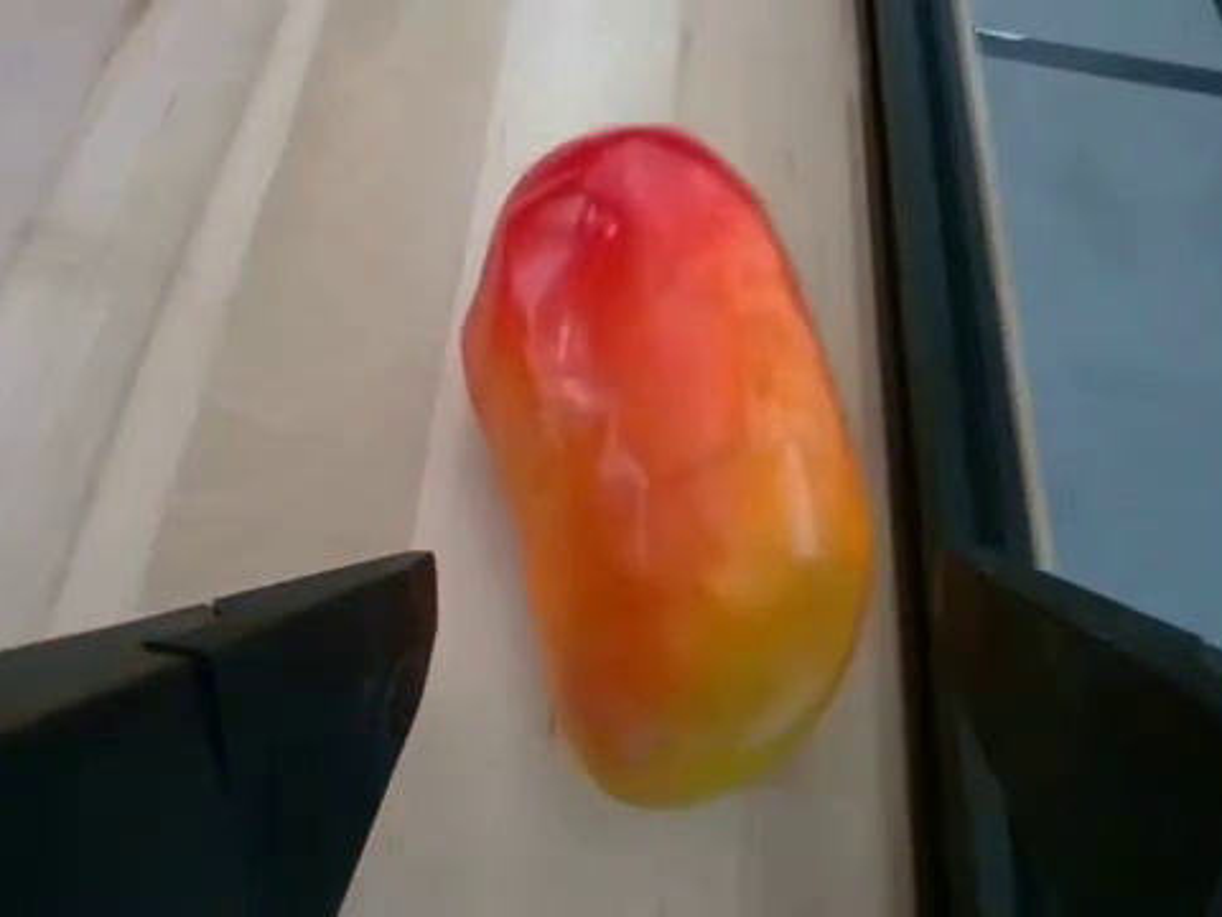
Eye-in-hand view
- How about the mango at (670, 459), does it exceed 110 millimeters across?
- no
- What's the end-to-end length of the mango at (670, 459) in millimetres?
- about 101 millimeters
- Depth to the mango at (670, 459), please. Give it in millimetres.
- about 109 millimeters
